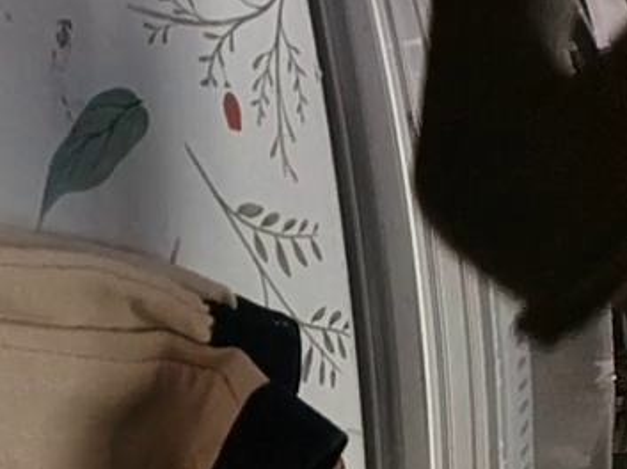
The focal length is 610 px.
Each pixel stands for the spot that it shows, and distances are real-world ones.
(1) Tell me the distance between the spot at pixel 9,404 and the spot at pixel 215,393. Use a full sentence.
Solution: From the spot at pixel 9,404 to the spot at pixel 215,393 it is 3.2 cm.
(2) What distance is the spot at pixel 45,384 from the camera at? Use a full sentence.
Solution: The camera sees the spot at pixel 45,384 at a depth of 7.5 cm.
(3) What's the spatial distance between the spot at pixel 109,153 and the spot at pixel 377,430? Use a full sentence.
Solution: The vector from the spot at pixel 109,153 to the spot at pixel 377,430 has a length of 12.8 cm.
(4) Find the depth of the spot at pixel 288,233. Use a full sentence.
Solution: The range from the camera to the spot at pixel 288,233 is 13.8 cm.
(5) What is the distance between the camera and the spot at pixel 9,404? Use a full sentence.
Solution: Relative to the camera, the spot at pixel 9,404 sits at a depth of 7.0 cm.
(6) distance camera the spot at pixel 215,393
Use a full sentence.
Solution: The z-distance from the camera to the spot at pixel 215,393 is 9.0 cm.
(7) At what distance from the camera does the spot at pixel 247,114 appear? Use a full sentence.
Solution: In this image, the depth of the spot at pixel 247,114 is roughly 13.1 cm.
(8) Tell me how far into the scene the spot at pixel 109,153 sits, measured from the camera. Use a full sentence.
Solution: The distance between the camera and the spot at pixel 109,153 comes out to 9.8 cm.
